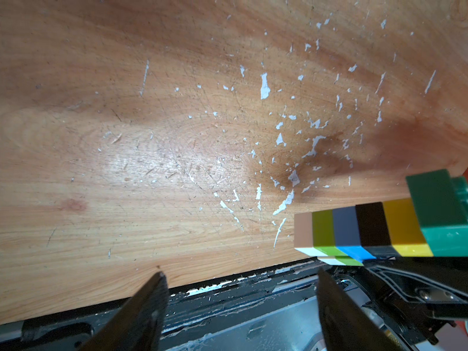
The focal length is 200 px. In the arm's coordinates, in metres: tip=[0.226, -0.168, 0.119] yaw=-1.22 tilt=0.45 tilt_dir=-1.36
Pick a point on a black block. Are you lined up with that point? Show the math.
Black block: at (380, 227)
Spot straight below the gripper: (188, 174)
Gap right in the image ~ 0.132 m
Gap up in the image ~ -0.029 m
Image right, in the arm's axes = (cos(yaw), sin(yaw)) = (cos(-1.22), sin(-1.22)) = (0.344, -0.939)
Image up, in the arm's axes = (-sin(yaw), cos(yaw)) = (0.939, 0.344)
Move = gap right * image right + gap up * image up = 0.132 * (0.344, -0.939) + (-0.029) * (0.939, 0.344) = (0.018, -0.134) m
New position = tip + move = (0.226, -0.168) + (0.018, -0.134) = (0.244, -0.302) m
Distance to move = sqrt(0.018**2 + (-0.134)**2) = 0.135 m
Lined up (within 0.02 m)? 0.135 >= 0.02, so no
